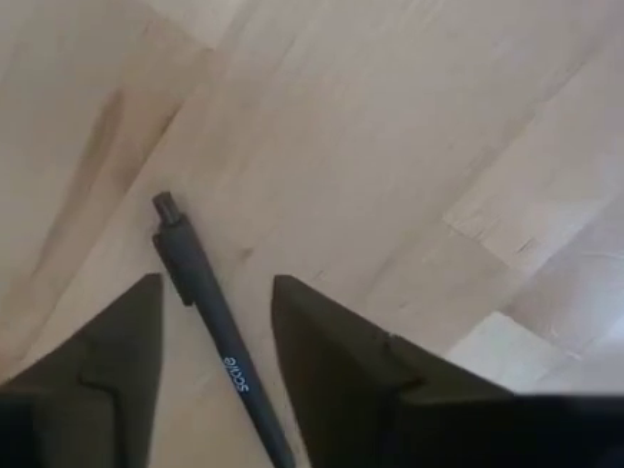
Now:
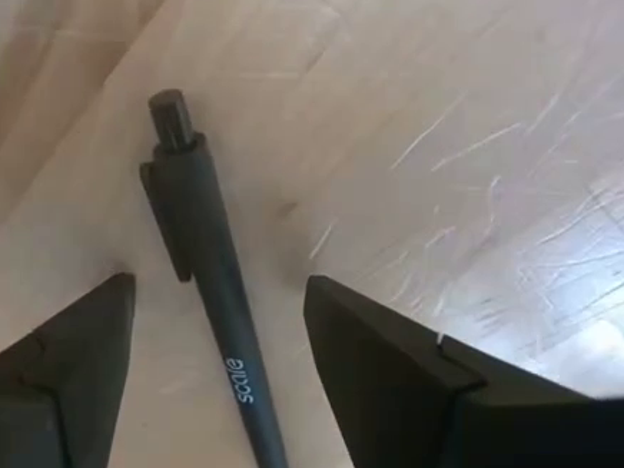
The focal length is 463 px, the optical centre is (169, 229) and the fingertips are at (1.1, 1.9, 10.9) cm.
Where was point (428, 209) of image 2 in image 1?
[339, 245]
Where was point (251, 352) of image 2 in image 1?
[240, 352]
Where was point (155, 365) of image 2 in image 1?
[176, 366]
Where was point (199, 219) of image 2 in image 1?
[191, 263]
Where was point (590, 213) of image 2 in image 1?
[451, 237]
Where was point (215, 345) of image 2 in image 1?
[215, 348]
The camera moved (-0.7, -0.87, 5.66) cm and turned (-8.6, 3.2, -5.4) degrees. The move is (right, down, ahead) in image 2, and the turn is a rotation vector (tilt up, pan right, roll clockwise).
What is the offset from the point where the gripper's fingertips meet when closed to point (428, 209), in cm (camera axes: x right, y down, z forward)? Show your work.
Match in image 1: (339, 245)
Lens distortion: small
With the camera's turn undone = (339, 245) rotated by (8.6, -3.2, 5.4) degrees = (312, 190)
Disparity in x = 312 − 428 = -116 px
Pixels from centre = 312 − 169 = 143 px
Depth = (focal length × move right − pixels from centre × move ahead) / disparity = (463 × (-0.7) − 143 × 5.66) / (-116) = (-324.1 − 809.38) / (-116) = -1133.48 / (-116) = 9.8 cm
Right of the camera = (x − centre x) × depth / focal length = (428 − 169) × 9.8 / 463 = 5.5 cm
Down from the camera = (y − centre y) × depth / focal length = (209 − 229) × 9.8 / 463 = -0.4 cm
Offset = (right, down, depth) − fingertips = (5.5, -0.4, 9.8) − (1.1, 1.9, 10.9) = (4.4, -2.3, -1.1) cm
Between the fingers? no
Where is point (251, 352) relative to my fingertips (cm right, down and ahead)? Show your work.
Match in image 1: (240, 352)
Lens distortion: small
With the camera's turn undone = (240, 352) rotated by (8.6, -3.2, 5.4) degrees = (204, 284)
Disparity in y = 284 − 352 = -68 px
Pixels from centre = 284 − 229 = 55 px
Depth = (focal length × move down − pixels from centre × move ahead) / disparity = (463 × (-0.87) − 55 × 5.66) / (-68) = (-402.81 − 311.3) / (-68) = -714.11 / (-68) = 10.5 cm
Right of the camera = (x − centre x) × depth / focal length = (251 − 169) × 10.5 / 463 = 1.9 cm
Down from the camera = (y − centre y) × depth / focal length = (352 − 229) × 10.5 / 463 = 2.8 cm
Offset = (right, down, depth) − fingertips = (1.9, 2.8, 10.5) − (1.1, 1.9, 10.9) = (0.8, 0.9, -0.4) cm
Between the fingers? yes
